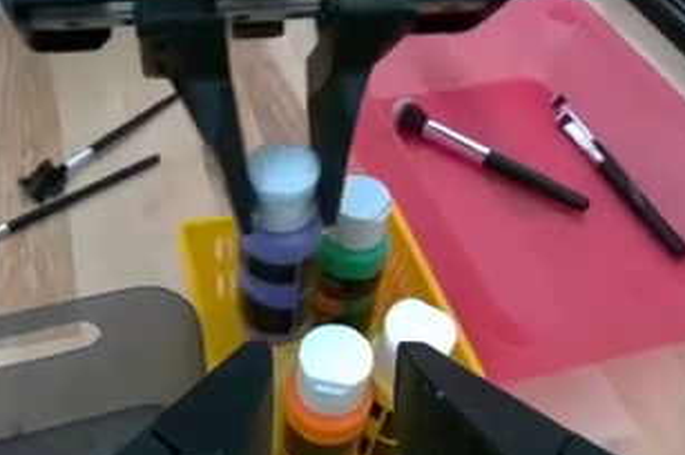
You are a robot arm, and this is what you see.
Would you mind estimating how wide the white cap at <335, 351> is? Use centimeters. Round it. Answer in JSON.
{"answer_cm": 3}
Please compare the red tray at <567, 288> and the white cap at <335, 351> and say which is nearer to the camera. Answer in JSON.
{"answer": "white cap"}
